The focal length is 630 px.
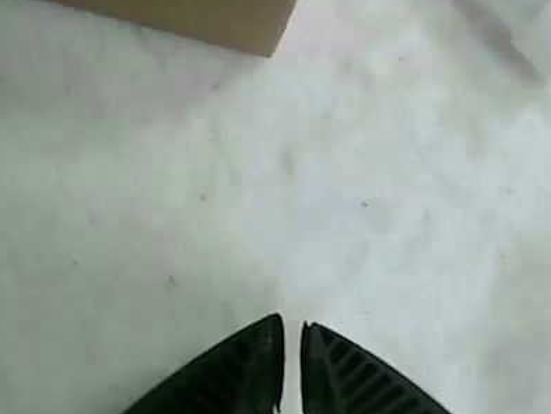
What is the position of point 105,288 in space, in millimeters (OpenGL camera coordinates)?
(-40, -20, -154)

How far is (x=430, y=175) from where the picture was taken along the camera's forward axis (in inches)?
6.50

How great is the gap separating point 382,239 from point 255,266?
3.4 centimetres

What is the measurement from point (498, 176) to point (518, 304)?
0.035m

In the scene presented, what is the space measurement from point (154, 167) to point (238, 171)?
0.020m

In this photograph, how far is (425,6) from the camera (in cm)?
17.2

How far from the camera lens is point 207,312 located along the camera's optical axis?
0.510ft

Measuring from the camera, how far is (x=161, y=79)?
0.164 m

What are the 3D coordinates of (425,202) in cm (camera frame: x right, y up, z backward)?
(4.0, 0.1, -16.4)

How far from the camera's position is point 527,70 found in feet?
0.560

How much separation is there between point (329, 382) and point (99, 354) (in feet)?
0.207

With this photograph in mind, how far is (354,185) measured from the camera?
163mm

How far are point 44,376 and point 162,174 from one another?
0.055 m

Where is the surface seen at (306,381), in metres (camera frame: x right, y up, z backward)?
(0.006, -0.035, -0.126)

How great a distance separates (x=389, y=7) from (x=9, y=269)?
116mm

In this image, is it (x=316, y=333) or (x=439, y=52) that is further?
(x=439, y=52)

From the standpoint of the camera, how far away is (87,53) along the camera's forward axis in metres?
0.164

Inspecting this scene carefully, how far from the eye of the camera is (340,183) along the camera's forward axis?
16.3 cm

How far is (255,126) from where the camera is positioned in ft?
0.537

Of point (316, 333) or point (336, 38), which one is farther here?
point (336, 38)
